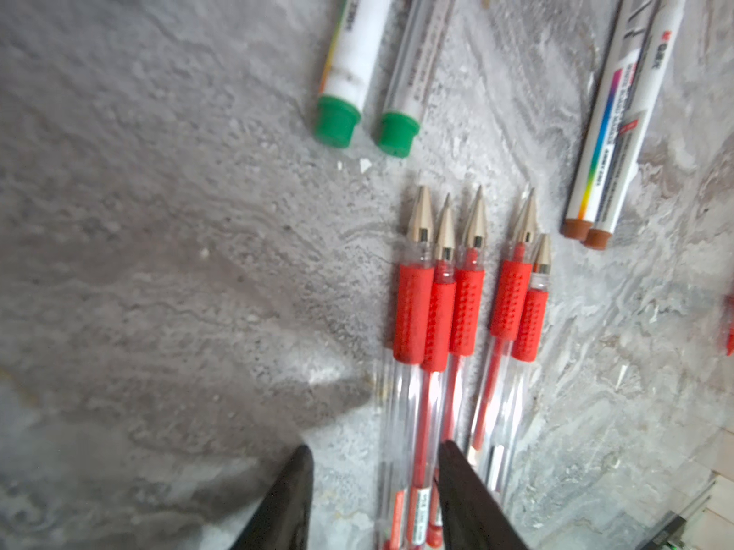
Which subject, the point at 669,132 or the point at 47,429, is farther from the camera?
the point at 669,132

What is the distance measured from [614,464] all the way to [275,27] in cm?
33.6

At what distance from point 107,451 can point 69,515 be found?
15 mm

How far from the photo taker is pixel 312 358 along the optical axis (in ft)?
0.29

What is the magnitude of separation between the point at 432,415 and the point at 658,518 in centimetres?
48.0

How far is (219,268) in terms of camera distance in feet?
0.24

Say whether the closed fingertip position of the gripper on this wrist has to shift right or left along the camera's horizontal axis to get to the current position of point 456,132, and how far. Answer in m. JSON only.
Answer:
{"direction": "right", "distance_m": 0.025}

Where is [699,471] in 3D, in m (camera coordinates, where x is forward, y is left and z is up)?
(0.433, -0.491, -0.271)

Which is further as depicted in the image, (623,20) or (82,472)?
(623,20)

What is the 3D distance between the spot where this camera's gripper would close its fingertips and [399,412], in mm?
19

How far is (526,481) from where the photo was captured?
17.0 cm

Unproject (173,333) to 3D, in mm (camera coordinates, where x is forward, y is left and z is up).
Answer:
(71, 43, -12)

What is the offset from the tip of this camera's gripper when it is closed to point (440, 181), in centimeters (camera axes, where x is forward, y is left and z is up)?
(0.4, -2.0, 8.0)

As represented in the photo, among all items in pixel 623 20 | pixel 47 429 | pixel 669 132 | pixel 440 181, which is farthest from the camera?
pixel 669 132

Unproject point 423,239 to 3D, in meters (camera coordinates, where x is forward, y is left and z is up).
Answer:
(0.095, -0.018, 0.010)

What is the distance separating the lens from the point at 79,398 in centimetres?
6.5

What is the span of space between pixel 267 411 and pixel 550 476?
7.46 inches

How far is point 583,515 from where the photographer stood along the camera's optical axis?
0.751 ft

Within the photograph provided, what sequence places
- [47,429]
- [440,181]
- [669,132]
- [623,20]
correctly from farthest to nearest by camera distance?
[669,132] → [623,20] → [440,181] → [47,429]

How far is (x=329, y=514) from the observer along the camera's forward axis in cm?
10.4

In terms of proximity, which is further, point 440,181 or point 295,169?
point 440,181

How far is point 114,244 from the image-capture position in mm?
62

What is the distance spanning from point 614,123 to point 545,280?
0.06 meters

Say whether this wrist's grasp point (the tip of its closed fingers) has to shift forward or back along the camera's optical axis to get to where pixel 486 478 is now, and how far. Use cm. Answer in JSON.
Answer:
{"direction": "forward", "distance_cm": 5.4}

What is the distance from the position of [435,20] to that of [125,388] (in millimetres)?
106

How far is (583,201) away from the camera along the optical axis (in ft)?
0.41

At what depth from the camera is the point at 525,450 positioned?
16.2 centimetres
